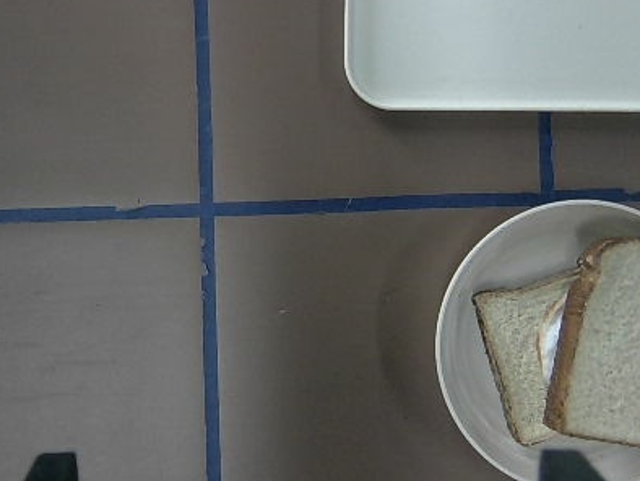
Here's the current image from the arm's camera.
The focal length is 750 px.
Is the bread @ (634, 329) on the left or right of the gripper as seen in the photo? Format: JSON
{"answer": "right"}
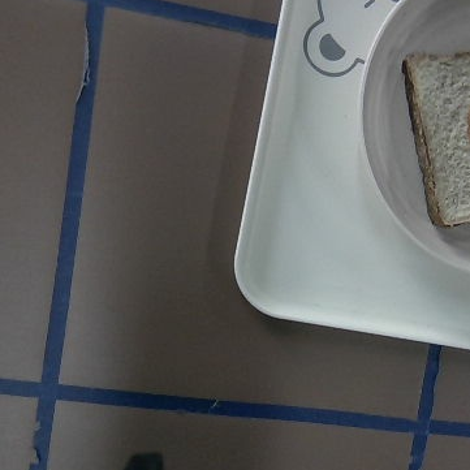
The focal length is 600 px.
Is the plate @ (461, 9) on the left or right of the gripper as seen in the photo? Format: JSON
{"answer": "right"}
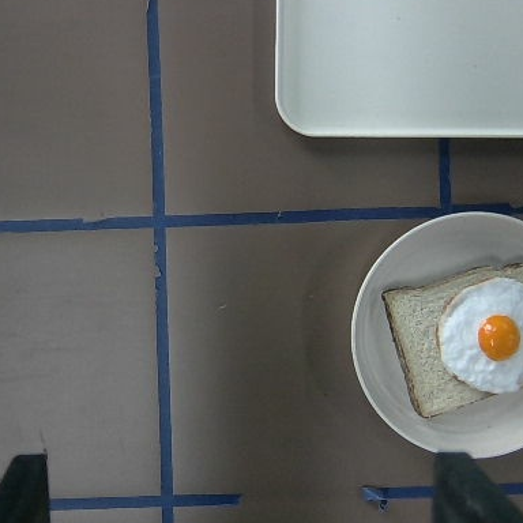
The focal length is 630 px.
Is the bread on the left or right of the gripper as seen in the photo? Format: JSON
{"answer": "right"}
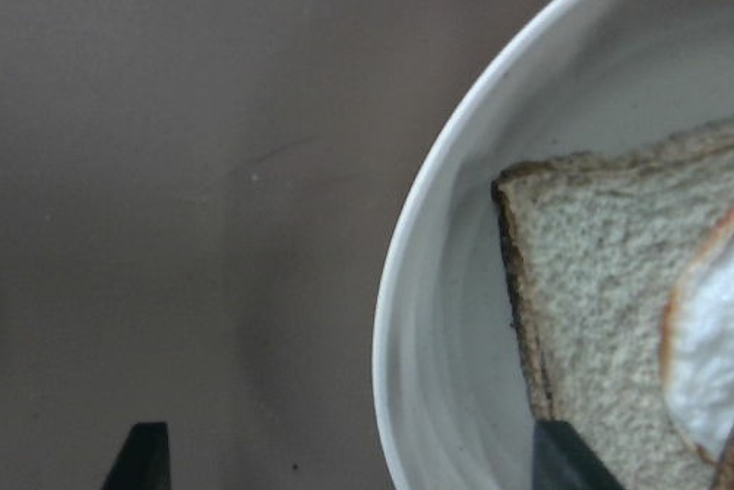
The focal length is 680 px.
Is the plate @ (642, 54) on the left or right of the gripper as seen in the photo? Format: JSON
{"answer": "right"}
